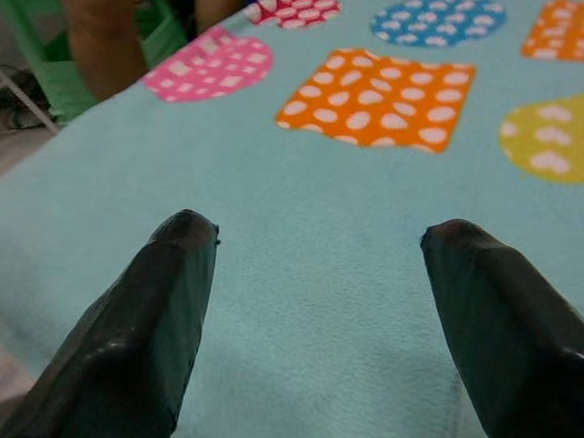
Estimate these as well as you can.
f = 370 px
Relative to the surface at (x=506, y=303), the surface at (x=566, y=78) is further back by 226 millimetres.
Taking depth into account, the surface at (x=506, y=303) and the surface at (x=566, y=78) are 313 millimetres apart.
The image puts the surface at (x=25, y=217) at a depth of 251 millimetres.
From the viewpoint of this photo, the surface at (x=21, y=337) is 200 millimetres away.
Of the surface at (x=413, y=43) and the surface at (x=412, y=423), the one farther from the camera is the surface at (x=413, y=43).
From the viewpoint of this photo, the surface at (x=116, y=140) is 306 millimetres away.
